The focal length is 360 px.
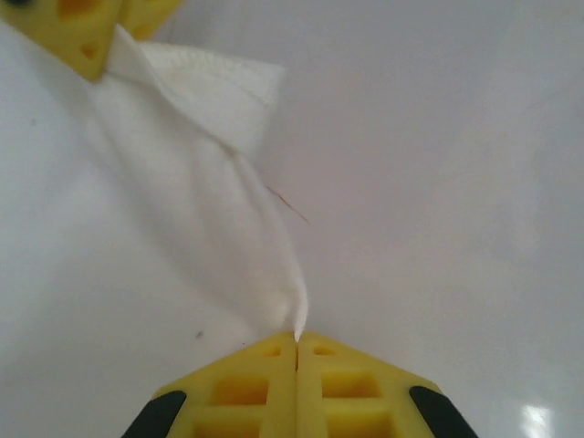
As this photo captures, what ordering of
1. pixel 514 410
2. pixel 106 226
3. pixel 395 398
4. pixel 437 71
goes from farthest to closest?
pixel 437 71, pixel 106 226, pixel 514 410, pixel 395 398

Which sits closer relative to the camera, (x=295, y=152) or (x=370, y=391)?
(x=370, y=391)

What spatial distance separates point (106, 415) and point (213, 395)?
0.164 feet

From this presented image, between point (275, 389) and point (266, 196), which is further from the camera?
point (266, 196)

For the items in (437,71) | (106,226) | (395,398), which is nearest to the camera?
(395,398)

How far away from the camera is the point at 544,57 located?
15.5 cm

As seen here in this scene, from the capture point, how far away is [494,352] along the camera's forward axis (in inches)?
3.81

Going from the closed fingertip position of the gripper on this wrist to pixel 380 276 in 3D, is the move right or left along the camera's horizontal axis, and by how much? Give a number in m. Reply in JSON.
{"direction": "right", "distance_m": 0.025}

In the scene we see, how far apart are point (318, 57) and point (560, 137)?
0.103 meters

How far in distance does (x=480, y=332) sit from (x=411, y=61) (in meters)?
0.118

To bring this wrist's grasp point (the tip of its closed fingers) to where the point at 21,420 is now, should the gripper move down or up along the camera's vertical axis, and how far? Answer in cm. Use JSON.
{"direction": "down", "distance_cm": 1.9}

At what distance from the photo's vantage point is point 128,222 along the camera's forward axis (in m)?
0.124

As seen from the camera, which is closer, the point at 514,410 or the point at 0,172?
the point at 514,410

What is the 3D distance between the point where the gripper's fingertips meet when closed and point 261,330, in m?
0.015

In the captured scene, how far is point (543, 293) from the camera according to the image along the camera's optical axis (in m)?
0.104

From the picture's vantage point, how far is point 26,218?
5.04 inches

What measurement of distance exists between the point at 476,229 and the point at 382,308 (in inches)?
1.65

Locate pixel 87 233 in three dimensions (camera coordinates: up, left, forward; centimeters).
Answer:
(-0.5, 7.1, 12.3)

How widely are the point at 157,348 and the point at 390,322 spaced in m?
0.067

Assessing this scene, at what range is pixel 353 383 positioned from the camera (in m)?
0.072

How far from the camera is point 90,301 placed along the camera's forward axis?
0.362 ft

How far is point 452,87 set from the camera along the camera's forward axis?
0.490 ft

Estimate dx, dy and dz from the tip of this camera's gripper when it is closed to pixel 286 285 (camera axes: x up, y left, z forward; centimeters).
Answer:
(1.5, 0.4, 1.6)

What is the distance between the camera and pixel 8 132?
0.151m

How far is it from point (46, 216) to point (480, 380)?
149mm

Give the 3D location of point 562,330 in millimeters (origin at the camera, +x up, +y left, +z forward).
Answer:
(-31, -75, 99)

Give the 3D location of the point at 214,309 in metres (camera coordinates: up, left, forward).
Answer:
(-0.027, 0.023, 0.107)
